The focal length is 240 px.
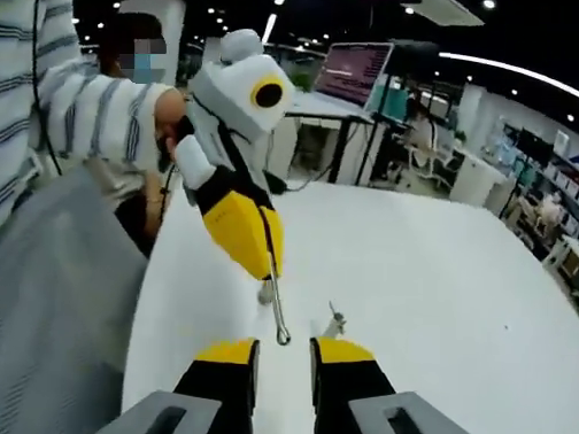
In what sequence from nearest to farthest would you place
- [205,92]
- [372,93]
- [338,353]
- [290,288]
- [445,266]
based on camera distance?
[338,353], [205,92], [290,288], [445,266], [372,93]

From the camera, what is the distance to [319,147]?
7.959ft

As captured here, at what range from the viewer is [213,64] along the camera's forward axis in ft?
0.520

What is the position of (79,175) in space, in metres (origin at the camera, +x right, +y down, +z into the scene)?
(-0.242, -0.054, 0.202)

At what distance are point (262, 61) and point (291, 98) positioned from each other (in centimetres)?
4.1

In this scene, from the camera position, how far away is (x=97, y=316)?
0.615 ft

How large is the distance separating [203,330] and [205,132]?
0.671ft

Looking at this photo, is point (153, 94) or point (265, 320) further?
point (265, 320)

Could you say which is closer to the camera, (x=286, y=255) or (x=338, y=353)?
(x=338, y=353)

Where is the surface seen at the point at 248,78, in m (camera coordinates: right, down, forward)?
(-0.029, -0.103, 0.157)

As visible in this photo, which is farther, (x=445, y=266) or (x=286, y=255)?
(x=445, y=266)

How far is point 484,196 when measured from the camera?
262.6 centimetres

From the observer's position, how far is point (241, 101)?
0.168 meters

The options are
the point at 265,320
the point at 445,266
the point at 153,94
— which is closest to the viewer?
the point at 153,94

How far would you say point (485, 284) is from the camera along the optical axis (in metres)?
0.387

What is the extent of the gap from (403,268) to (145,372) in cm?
41.1

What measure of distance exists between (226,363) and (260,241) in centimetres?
6.5

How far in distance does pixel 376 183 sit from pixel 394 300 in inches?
90.61

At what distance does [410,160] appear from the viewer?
2.090 meters

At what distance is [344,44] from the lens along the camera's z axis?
69.5 cm

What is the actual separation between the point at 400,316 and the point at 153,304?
0.325 meters

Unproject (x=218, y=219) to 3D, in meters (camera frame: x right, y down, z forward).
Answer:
(-0.039, 0.001, 0.129)

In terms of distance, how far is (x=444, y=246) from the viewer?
478 mm
